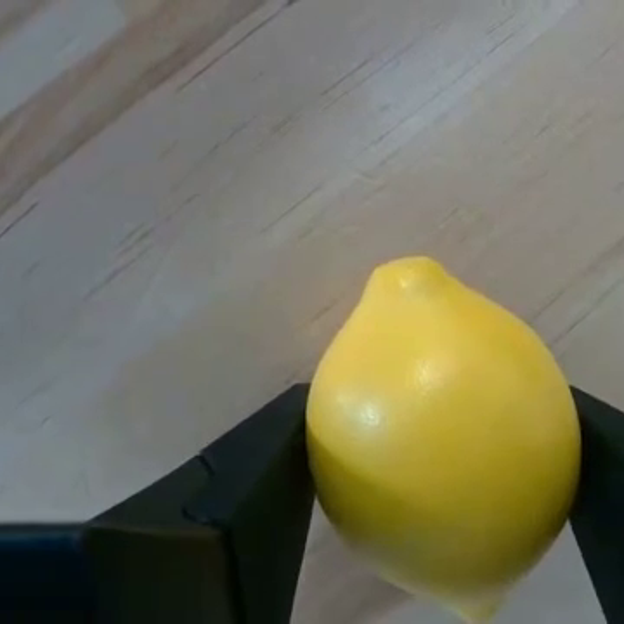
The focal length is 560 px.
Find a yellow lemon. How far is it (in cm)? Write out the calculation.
Pixel: (441, 415)
Edge pixels: (322, 359), (563, 523)
Size in the image = √((563 − 322)² + (523 − 359)²) = 292 px
Actual size ≈ 4.3 cm
Distance = focal length × actual size ÷ size in the image = 560 × 4.3 ÷ 292 = 8.2 cm
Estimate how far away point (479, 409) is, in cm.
7.6
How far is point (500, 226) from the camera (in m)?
0.11
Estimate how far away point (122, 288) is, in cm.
9.8
